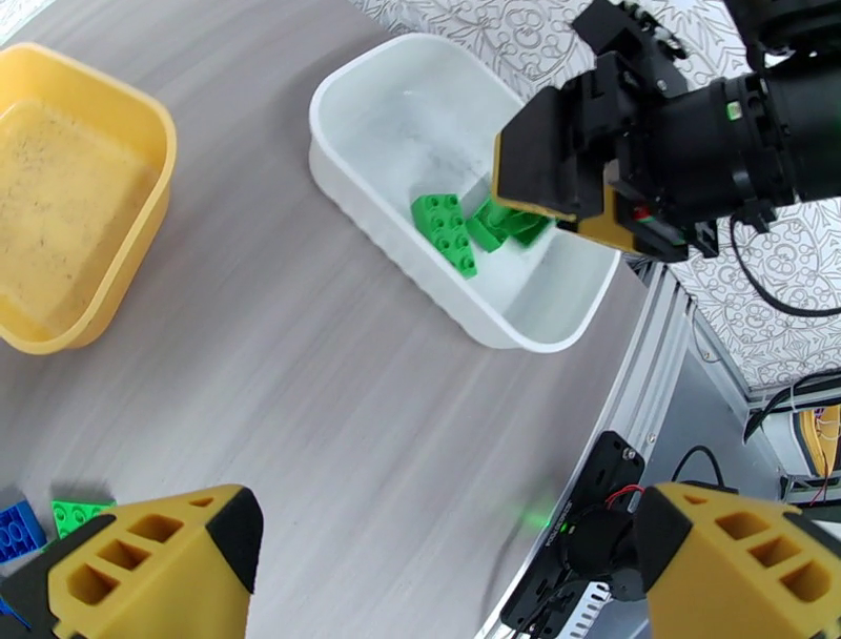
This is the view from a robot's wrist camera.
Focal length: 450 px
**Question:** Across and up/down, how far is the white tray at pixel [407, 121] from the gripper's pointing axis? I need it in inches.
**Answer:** To center the white tray at pixel [407, 121] on the tool axis, the gripper moves 0.9 inches to the left and 2.6 inches up.

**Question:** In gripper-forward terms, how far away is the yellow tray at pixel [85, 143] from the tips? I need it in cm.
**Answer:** I'd say 18.9 centimeters.

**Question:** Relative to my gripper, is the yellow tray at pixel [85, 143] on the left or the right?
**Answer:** left

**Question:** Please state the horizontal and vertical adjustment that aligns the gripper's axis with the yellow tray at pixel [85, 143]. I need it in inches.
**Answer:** You'd move 9.8 inches to the left and 3.6 inches up.

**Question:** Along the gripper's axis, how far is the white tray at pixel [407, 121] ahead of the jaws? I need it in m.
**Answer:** About 0.329 meters.

